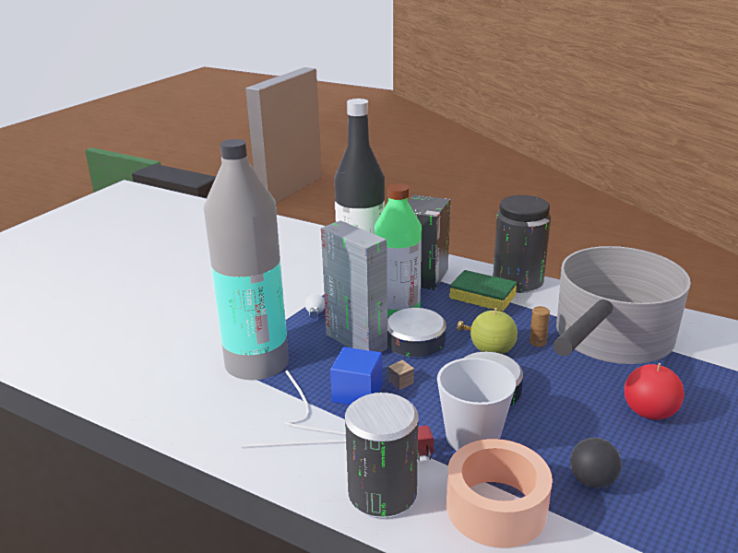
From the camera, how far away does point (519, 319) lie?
1.100 meters

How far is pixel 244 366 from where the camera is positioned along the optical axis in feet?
3.175

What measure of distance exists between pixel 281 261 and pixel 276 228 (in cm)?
37.4

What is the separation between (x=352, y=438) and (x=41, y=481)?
293 millimetres

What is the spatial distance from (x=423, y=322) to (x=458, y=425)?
0.235 m

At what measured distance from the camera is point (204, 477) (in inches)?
17.80

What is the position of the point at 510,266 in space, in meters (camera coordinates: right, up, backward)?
(0.221, 0.015, -1.149)

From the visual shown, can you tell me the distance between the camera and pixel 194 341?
1064 millimetres

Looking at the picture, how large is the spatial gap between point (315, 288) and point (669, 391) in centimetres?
56.5

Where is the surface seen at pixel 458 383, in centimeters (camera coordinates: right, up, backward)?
(10.6, -12.7, -87.2)

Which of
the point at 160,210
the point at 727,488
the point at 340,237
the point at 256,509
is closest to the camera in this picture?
the point at 256,509

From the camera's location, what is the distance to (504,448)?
30.75 inches

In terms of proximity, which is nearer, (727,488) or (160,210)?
(727,488)

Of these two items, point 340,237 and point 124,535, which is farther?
point 340,237

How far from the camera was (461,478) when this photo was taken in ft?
2.436

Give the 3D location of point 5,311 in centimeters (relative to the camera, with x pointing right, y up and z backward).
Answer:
(-56.6, -5.5, -114.8)

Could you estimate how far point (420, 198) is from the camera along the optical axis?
1.185 meters

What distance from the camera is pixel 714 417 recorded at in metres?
0.892

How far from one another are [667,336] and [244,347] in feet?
1.844

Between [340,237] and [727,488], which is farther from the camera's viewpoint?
[340,237]

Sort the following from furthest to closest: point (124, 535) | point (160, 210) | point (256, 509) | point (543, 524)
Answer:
1. point (160, 210)
2. point (543, 524)
3. point (124, 535)
4. point (256, 509)

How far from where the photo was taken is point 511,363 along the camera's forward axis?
3.082 feet

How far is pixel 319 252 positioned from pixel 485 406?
0.588m
